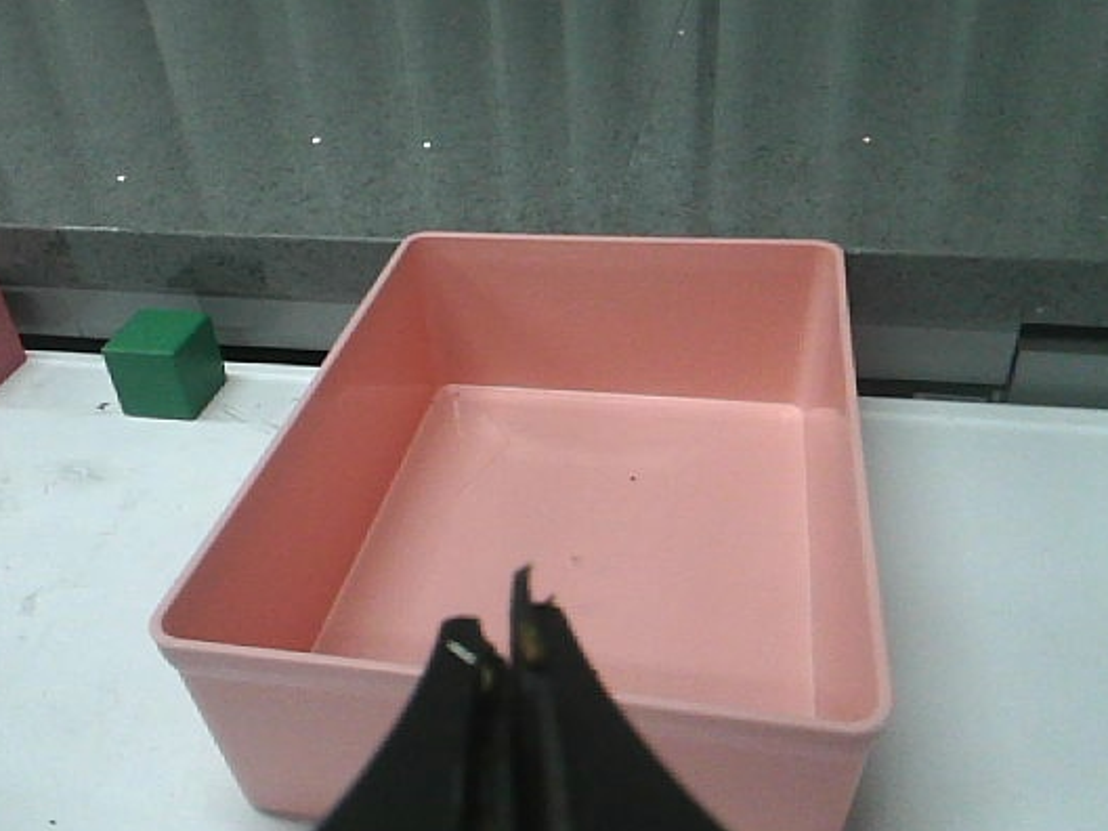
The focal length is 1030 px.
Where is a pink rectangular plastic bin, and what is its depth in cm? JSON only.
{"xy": [622, 414], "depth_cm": 59.9}
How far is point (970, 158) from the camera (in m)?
0.642
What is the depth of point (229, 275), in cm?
64.8
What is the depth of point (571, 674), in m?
0.097
